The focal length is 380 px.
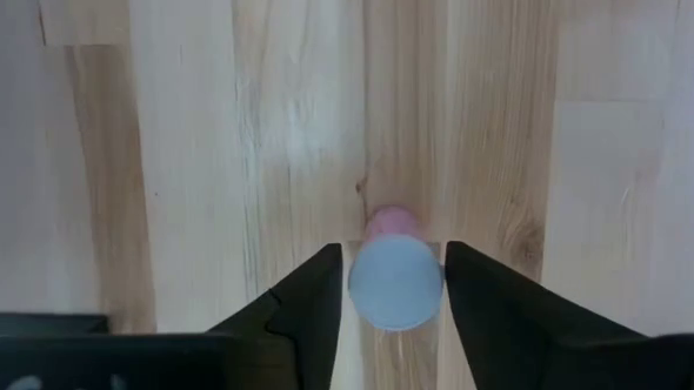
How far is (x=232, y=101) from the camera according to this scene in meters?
0.162

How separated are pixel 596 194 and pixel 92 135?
21.8cm

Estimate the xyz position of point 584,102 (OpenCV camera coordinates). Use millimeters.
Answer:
(95, -37, 149)

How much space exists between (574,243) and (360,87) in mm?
112

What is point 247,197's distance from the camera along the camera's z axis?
16.8 centimetres

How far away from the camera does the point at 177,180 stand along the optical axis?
16.9cm

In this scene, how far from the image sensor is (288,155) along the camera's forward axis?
163 mm

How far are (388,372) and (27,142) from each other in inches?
7.62

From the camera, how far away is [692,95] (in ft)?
0.474

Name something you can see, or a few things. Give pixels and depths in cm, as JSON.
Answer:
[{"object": "white cap", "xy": [393, 281], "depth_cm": 10.3}]

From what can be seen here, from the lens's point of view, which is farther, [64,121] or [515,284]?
[64,121]

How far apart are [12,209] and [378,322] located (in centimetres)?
18.1

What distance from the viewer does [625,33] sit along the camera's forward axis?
0.471ft

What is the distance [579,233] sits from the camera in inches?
6.18

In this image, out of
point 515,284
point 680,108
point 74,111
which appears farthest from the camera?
point 74,111

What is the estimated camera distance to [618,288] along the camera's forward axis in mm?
159

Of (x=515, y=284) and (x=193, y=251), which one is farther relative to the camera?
(x=193, y=251)

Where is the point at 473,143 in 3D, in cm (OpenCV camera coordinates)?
(5.2, -2.1, 15.5)
